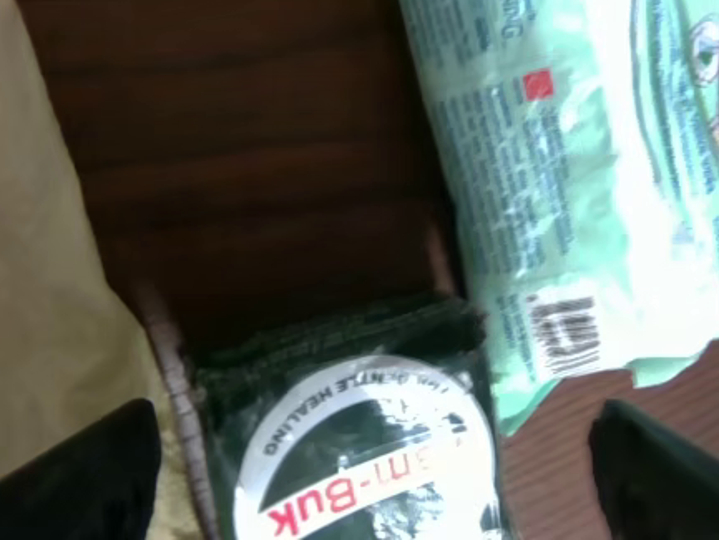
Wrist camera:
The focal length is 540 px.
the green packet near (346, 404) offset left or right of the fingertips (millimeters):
4 to the left
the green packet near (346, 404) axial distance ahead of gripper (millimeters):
10
